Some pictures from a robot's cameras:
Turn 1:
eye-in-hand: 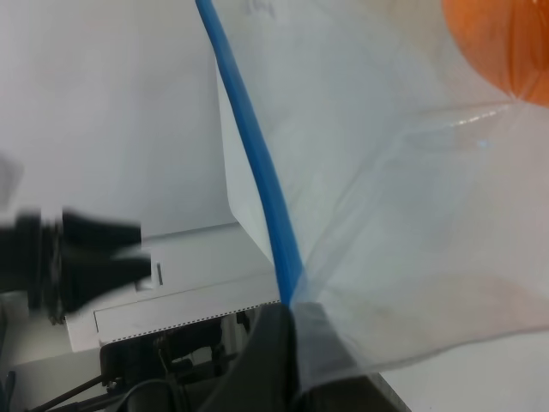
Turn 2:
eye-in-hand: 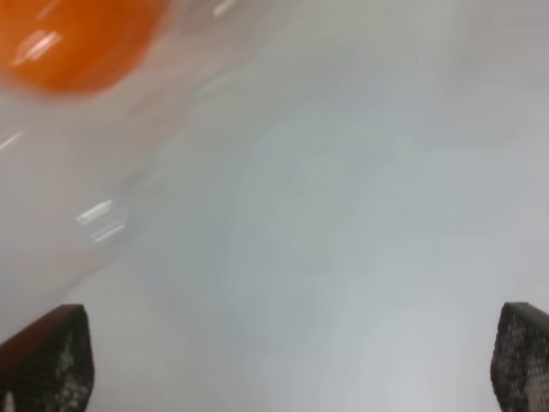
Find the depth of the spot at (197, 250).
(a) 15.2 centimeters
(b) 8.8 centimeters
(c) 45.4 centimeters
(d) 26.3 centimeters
(d) 26.3 centimeters
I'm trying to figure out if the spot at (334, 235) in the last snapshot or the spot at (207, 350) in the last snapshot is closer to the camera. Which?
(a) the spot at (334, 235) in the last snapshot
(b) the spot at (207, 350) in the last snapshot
(a) the spot at (334, 235) in the last snapshot
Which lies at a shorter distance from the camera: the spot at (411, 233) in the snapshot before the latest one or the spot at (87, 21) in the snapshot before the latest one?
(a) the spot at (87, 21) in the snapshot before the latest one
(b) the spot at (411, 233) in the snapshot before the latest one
(b) the spot at (411, 233) in the snapshot before the latest one
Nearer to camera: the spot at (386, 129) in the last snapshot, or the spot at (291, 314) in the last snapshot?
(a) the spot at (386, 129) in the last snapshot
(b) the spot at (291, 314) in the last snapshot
(a) the spot at (386, 129) in the last snapshot
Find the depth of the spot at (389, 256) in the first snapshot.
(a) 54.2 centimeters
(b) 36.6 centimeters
(b) 36.6 centimeters
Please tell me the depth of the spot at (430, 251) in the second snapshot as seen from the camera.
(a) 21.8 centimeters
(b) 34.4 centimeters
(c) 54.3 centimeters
(a) 21.8 centimeters
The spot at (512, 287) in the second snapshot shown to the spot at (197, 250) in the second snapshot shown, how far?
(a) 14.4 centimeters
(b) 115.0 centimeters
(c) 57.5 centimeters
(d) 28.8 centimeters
(a) 14.4 centimeters
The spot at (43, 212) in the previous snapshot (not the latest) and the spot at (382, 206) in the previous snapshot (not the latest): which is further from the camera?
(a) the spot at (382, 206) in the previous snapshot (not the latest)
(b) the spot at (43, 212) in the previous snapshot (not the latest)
(b) the spot at (43, 212) in the previous snapshot (not the latest)
